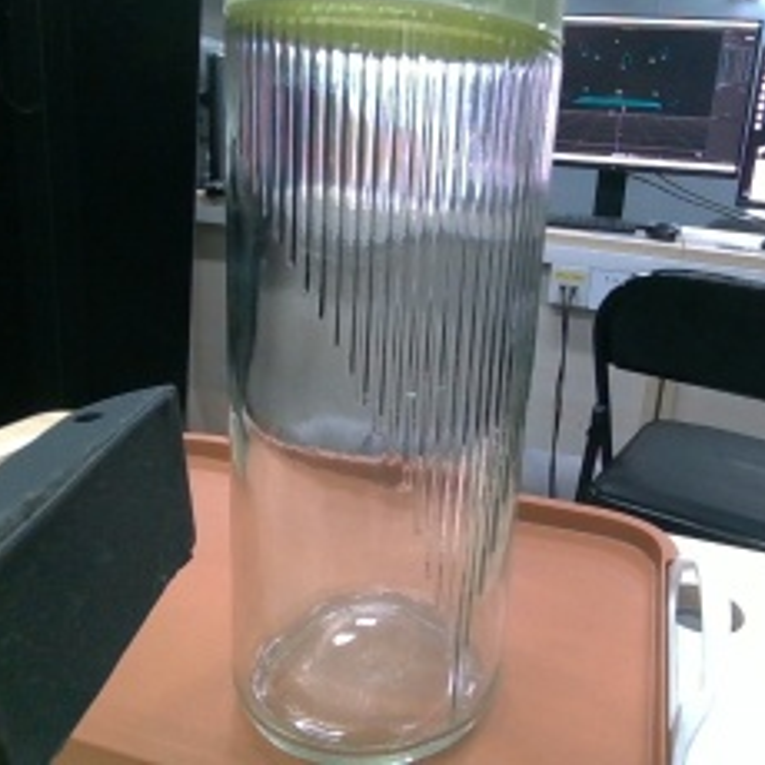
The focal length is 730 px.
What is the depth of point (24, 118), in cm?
137.4
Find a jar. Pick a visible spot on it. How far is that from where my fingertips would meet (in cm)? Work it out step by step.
Where the fingertips would meet: at (531, 407), depth ≈ 11.2 cm
Jar: at (387, 380), depth ≈ 15.8 cm
Ahead = object depth - fingertip depth = 15.8 - 11.2 = 4.6 cm
Right of the fingertips ≈ -2.8 cm
Down from the fingertips ≈ -0.3 cm
Straight-line distance = √(ahead² + right² + down²) = √(4.6² + (-2.8)² + (-0.3)²) = 5.4 cm
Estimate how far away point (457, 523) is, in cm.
17.4
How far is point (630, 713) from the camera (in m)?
0.210
